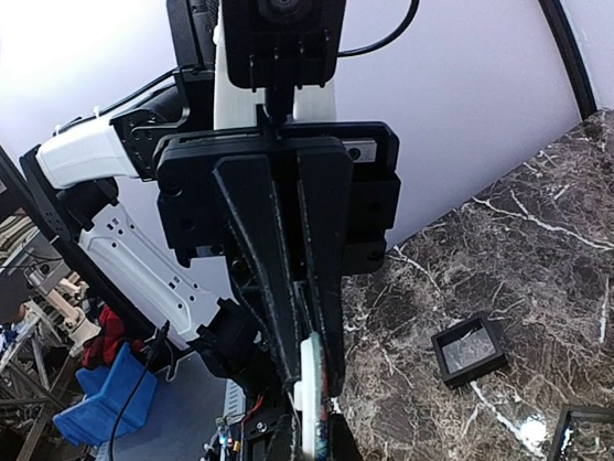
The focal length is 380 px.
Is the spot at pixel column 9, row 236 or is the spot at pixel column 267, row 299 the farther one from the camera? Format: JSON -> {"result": "spot at pixel column 9, row 236"}
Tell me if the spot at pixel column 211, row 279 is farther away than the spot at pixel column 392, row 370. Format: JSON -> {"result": true}
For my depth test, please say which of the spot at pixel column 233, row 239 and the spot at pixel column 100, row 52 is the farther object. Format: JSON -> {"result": "spot at pixel column 100, row 52"}
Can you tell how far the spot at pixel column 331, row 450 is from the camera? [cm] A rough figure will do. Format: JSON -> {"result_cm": 8}
